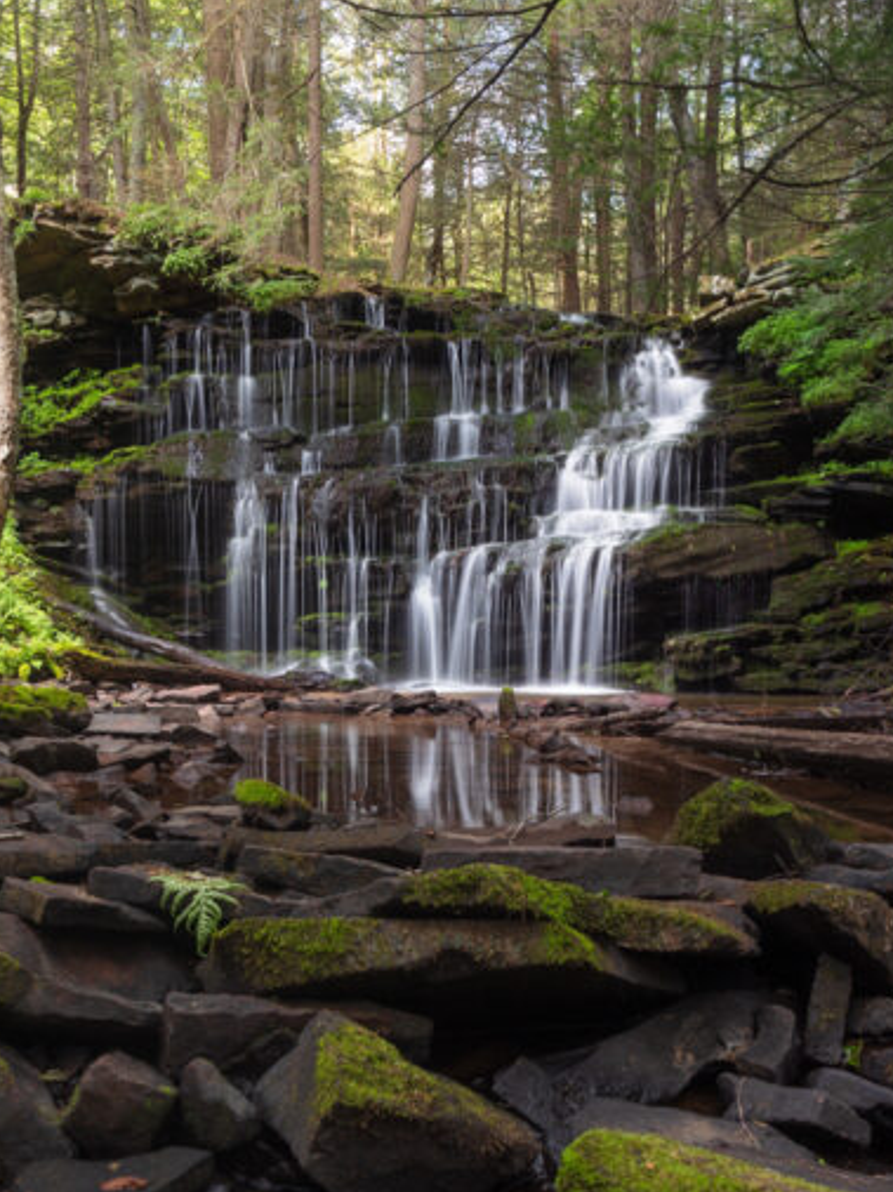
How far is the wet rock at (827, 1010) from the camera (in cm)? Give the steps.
Opposite edges: (835, 958), (820, 1065)
Actual size ≈ 31.8 cm
Size in the image = sqrt((835 - 820)^2 + (1065 - 958)^2) = 108 px
Focal length ≈ 890 px
Distance from the camera = focal length * actual size / size in the image = 890 * 31.8 / 108 = 262.1 cm
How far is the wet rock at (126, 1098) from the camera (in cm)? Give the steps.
Opposite edges: (66, 1104), (176, 1104)
Actual size ≈ 25.9 cm
Size in the image = 176 - 66 = 110 px
Distance from the camera = focal length * actual size / size in the image = 890 * 25.9 / 110 = 209.6 cm
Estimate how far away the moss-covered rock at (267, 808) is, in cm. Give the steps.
Opposite edges: (232, 796), (312, 819)
Actual size ≈ 40.2 cm
Size in the image = sqrt((312 - 232)^2 + (819 - 796)^2) = 83 px
Distance from the camera = focal length * actual size / size in the image = 890 * 40.2 / 83 = 431.1 cm
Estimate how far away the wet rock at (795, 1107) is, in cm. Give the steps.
Opposite edges: (724, 1096), (870, 1125)
Actual size ≈ 37.3 cm
Size in the image = sqrt((870 - 724)^2 + (1125 - 1096)^2) = 149 px
Distance from the camera = focal length * actual size / size in the image = 890 * 37.3 / 149 = 222.8 cm
